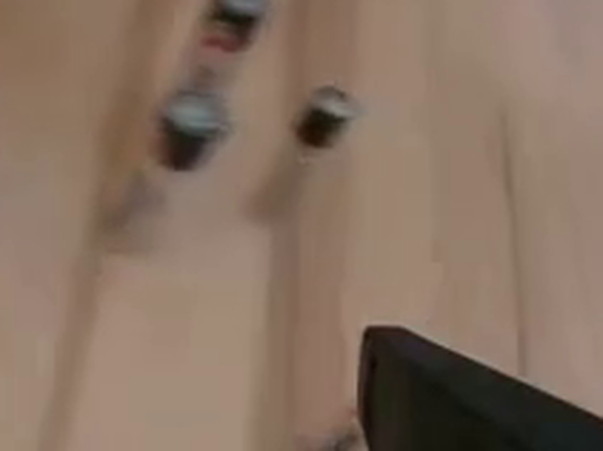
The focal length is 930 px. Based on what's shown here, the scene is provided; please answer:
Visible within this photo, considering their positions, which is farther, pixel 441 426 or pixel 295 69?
pixel 295 69

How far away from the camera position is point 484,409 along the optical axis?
0.286ft

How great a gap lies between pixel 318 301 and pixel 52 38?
0.345ft

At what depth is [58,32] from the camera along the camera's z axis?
26.0 centimetres

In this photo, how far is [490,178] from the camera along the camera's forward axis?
297mm

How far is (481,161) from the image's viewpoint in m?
0.299

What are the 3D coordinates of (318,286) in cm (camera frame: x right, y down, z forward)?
(0.3, 1.6, 25.0)

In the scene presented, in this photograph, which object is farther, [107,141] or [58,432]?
[107,141]

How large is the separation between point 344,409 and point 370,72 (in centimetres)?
11.5

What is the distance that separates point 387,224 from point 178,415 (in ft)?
0.290

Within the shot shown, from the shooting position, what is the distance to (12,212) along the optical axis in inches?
8.80

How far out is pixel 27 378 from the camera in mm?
203

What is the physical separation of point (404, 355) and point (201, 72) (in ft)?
0.494

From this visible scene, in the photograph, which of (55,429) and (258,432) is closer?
(55,429)

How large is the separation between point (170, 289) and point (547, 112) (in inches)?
5.99

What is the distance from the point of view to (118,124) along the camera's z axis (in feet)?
0.826

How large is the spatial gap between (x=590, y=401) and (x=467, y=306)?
39 millimetres

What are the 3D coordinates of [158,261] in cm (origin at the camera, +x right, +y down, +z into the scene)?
(-3.7, 0.9, 23.4)

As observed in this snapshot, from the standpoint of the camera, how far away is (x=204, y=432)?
0.215 meters

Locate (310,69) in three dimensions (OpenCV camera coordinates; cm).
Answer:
(0.1, -4.8, 29.2)

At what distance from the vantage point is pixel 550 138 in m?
0.317

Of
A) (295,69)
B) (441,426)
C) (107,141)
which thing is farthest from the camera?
(295,69)

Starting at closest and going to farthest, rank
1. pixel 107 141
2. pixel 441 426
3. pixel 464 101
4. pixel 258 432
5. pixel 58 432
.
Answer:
pixel 441 426 < pixel 58 432 < pixel 258 432 < pixel 107 141 < pixel 464 101
